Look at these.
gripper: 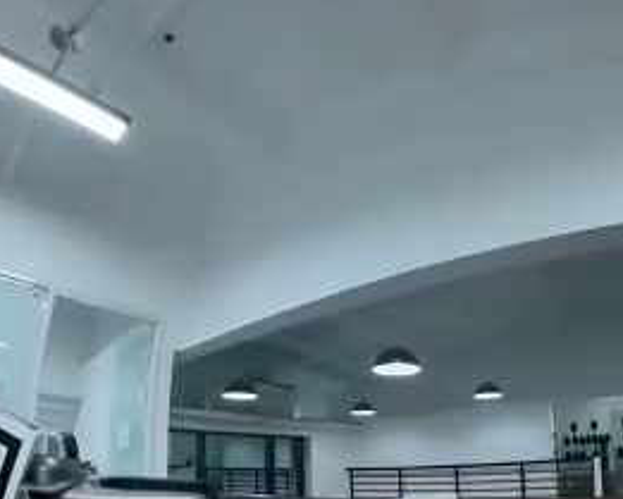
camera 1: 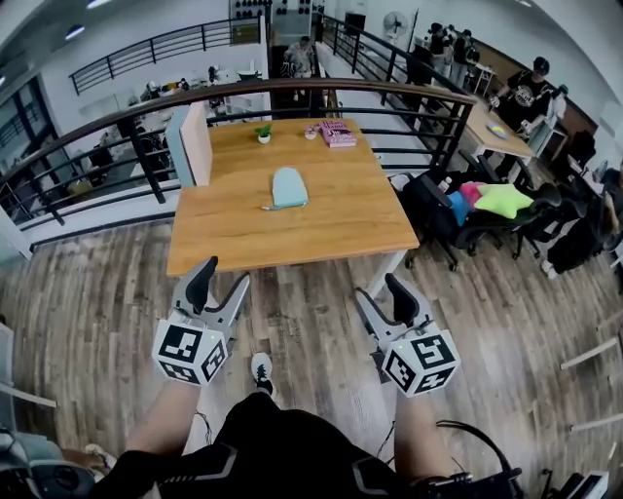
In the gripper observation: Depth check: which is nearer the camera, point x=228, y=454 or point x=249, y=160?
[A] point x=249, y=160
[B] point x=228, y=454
A
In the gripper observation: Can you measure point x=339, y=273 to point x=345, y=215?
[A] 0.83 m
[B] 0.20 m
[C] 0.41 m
C
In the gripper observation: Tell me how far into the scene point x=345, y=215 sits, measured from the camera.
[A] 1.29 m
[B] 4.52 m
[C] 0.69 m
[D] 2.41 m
D
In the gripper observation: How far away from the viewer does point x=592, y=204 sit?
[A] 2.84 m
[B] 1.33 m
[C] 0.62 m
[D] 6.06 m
B
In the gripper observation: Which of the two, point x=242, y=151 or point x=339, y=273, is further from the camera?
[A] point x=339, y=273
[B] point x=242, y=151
B
